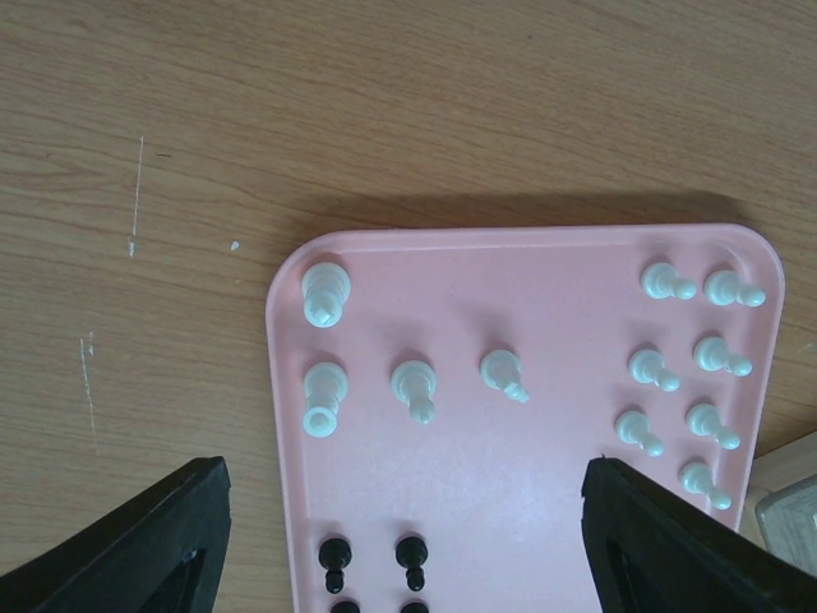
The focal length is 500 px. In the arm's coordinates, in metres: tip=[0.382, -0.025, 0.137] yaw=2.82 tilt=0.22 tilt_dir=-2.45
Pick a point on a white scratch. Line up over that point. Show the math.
White scratch: at (89, 408)
Spot straight below the gripper: (374, 320)
Gap right in the picture ≈ -0.123 m
Gap up in the picture ≈ -0.037 m
Picture right, in the arm's axes = (cos(yaw), sin(yaw)) = (cos(2.82), sin(2.82)) = (-0.949, 0.316)
Picture up, in the arm's axes = (-sin(yaw), cos(yaw)) = (-0.316, -0.949)
Move = gap right · picture right + gap up · picture up = -0.123 · (-0.949, 0.316) + (-0.037) · (-0.316, -0.949) = (0.128, -0.004) m
New position = tip + move = (0.382, -0.025) + (0.128, -0.004) = (0.510, -0.029) m
Distance to move = √(0.128² + (-0.004)²) = 0.128 m
Lined up before the move (within 0.02 m)? 0.128 ≥ 0.02, so no
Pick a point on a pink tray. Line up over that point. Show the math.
Pink tray: at (483, 479)
Spot straight below the gripper: (374, 320)
Gap right in the picture ≈ 0.050 m
Gap up in the picture ≈ -0.081 m
Picture right, in the arm's axes = (cos(yaw), sin(yaw)) = (cos(2.82), sin(2.82)) = (-0.949, 0.316)
Picture up, in the arm's axes = (-sin(yaw), cos(yaw)) = (-0.316, -0.949)
Move = gap right · picture right + gap up · picture up = 0.050 · (-0.949, 0.316) + (-0.081) · (-0.316, -0.949) = (-0.022, 0.093) m
New position = tip + move = (0.382, -0.025) + (-0.022, 0.093) = (0.360, 0.068) m
Distance to move = √((-0.022)² + 0.093²) = 0.096 m
Lined up before the move (within 0.02 m)? 0.096 ≥ 0.02, so no
